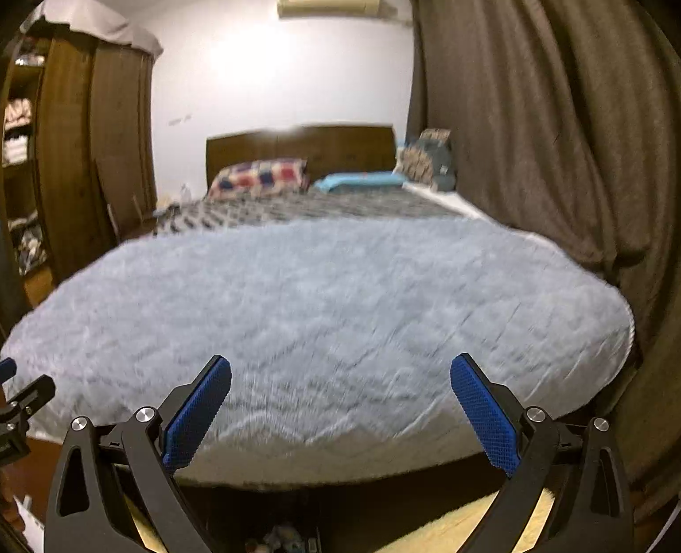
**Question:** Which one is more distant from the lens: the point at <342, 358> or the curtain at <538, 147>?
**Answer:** the curtain at <538, 147>

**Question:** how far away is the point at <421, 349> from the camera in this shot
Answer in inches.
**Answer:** 12.1 in

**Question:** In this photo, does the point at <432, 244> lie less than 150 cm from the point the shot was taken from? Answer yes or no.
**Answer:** yes

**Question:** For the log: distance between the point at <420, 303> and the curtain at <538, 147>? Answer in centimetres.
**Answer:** 91.0 cm

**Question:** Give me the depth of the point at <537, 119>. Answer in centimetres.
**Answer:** 70.3 cm

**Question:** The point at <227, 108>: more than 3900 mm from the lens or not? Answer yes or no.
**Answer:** no

